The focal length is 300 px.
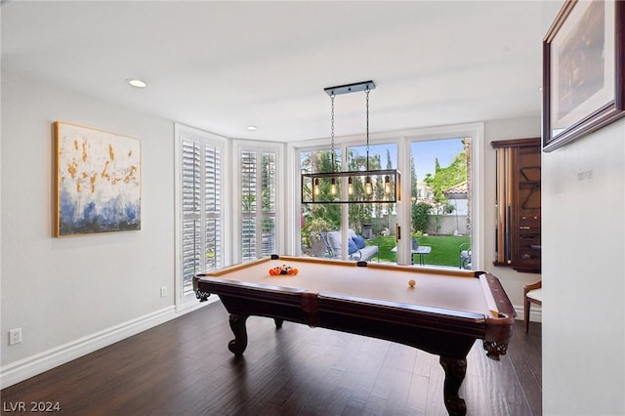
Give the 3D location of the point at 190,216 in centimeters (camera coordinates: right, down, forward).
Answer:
(-168, 11, 418)

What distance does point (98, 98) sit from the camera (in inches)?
120

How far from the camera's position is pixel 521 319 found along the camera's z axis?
147 inches

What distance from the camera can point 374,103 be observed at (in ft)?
10.5

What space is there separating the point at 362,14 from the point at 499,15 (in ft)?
2.58

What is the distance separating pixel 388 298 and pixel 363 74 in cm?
179

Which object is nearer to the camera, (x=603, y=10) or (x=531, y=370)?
(x=603, y=10)

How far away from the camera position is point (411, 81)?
2650 mm

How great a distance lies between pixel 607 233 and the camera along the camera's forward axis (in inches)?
31.3

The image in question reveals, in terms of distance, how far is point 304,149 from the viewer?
5.16m

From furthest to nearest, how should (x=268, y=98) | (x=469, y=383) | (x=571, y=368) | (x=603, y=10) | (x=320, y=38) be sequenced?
(x=268, y=98) → (x=469, y=383) → (x=320, y=38) → (x=571, y=368) → (x=603, y=10)

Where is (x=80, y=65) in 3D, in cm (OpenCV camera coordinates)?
(-180, -110, 234)

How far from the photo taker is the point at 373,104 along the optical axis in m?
3.24

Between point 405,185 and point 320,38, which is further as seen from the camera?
point 405,185

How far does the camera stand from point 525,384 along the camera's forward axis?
238 centimetres

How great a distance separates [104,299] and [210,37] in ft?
9.21

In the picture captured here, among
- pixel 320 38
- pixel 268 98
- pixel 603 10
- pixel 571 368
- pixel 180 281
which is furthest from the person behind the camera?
pixel 180 281

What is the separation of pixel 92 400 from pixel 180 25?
2.66m

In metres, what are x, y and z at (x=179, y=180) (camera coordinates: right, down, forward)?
(-1.76, -0.37, 3.99)

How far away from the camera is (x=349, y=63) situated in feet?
7.63

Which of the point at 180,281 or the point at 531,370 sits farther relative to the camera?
the point at 180,281

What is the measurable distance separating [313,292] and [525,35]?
7.19ft

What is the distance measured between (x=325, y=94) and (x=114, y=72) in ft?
5.93
